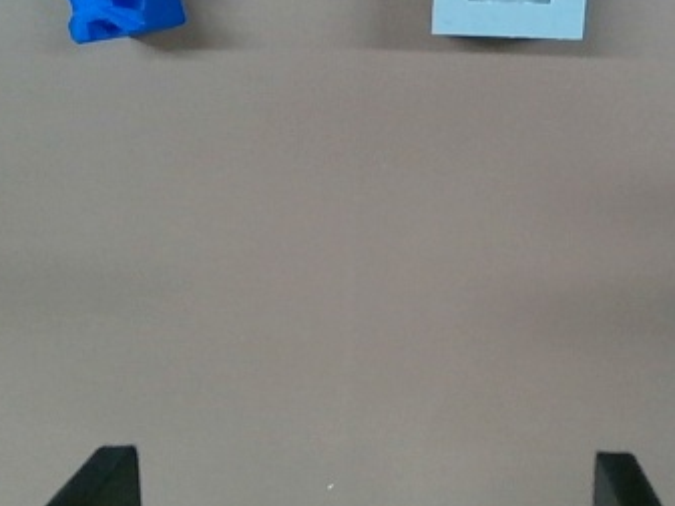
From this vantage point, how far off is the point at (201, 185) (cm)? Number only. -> 57.3
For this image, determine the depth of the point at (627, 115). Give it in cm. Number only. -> 52.2
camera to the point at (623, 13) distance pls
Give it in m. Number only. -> 0.500
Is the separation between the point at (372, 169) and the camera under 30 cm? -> No.
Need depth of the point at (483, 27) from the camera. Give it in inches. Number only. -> 17.5
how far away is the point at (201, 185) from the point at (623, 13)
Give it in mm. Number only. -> 322
